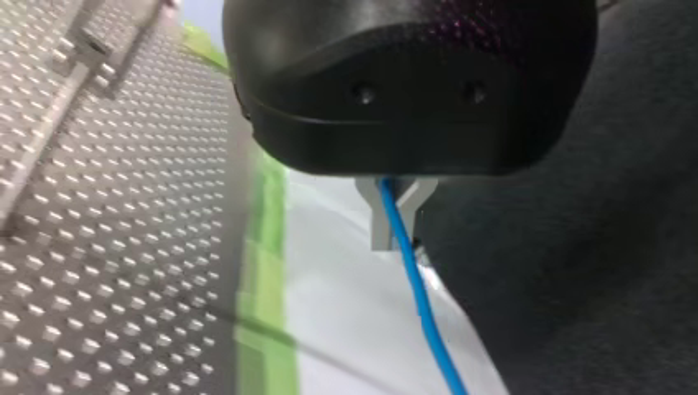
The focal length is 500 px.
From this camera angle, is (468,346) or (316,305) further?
(468,346)

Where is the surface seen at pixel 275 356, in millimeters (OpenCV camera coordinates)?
(-57, 103, 359)

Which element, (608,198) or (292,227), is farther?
(608,198)

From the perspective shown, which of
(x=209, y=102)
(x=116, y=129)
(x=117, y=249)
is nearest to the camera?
(x=117, y=249)

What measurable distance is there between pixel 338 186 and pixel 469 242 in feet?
0.72

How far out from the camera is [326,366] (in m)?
0.39

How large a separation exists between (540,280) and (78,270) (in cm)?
55.4

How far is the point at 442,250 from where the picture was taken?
0.77 m

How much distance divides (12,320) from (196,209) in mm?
179

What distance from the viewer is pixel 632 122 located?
24.81 inches

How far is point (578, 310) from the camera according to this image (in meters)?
0.63

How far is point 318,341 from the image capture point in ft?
1.34

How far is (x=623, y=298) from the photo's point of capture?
0.60 metres

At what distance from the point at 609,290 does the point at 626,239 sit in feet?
0.21

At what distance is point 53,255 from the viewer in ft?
0.95

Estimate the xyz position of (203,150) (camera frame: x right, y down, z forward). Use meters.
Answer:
(-0.147, -0.061, 0.485)

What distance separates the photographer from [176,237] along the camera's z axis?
1.223 feet
